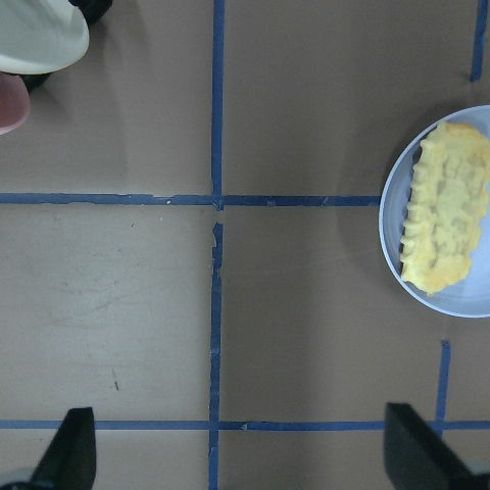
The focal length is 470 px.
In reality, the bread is 6.6 centimetres wide.
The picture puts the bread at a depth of 41.2 centimetres.
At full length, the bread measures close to 15.5 centimetres.
